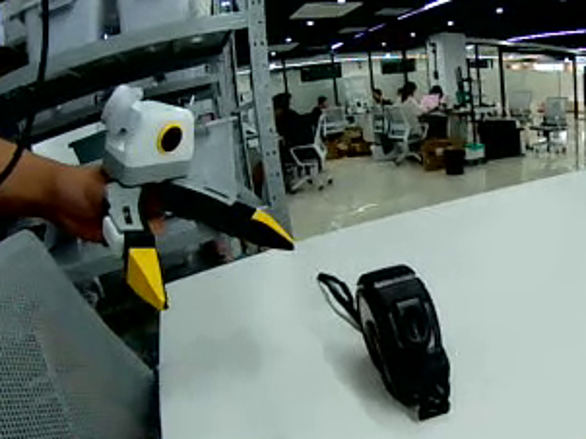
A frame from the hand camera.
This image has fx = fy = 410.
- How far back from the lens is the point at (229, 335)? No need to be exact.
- Approximately 0.43 metres.
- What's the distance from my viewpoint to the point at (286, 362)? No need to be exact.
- Approximately 0.36 metres.
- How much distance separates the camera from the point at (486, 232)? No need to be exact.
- Approximately 0.56 metres.
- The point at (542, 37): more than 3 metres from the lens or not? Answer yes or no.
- Yes.
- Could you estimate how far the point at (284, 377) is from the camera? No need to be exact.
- Approximately 0.33 metres.
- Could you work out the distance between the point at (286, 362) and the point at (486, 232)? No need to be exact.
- Approximately 0.38 metres.
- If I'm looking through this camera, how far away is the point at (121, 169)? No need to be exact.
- Approximately 0.33 metres.
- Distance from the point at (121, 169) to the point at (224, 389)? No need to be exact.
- Approximately 0.20 metres.
